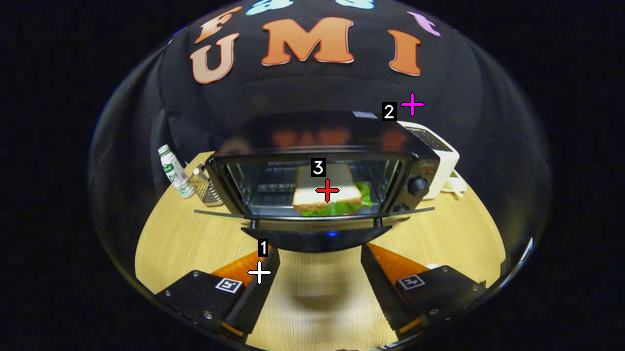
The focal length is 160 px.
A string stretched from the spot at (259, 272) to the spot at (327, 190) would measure 5.5 inches.
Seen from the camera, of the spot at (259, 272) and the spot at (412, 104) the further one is the spot at (412, 104).
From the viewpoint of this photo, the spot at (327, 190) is 8.1 inches away.
